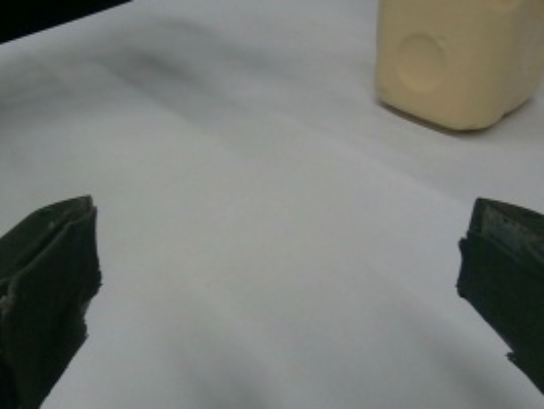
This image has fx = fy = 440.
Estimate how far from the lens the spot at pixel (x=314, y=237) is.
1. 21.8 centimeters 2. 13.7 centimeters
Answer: 1
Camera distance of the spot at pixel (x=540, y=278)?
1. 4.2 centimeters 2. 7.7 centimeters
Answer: 2
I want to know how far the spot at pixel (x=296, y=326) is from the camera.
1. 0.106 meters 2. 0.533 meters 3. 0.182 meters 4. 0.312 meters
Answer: 3
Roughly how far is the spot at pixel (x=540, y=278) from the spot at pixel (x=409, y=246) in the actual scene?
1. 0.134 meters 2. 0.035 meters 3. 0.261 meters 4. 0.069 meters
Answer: 1
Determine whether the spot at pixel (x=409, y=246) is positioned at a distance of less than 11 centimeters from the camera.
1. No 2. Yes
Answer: 1
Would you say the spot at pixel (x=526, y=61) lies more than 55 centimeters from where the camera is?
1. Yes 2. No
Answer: 2
